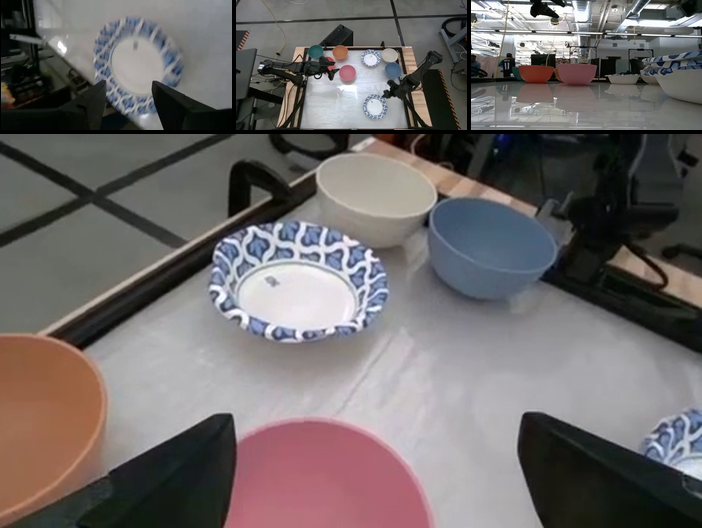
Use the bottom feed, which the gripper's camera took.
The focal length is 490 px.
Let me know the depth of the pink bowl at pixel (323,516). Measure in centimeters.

~35.0 cm

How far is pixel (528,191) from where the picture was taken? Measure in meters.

~2.227 m

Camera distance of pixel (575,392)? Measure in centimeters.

~52.6 cm

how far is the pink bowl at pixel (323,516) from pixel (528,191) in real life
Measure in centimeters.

~217.7 cm

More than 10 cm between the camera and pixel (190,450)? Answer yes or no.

no

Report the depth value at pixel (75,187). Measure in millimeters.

~1796 mm

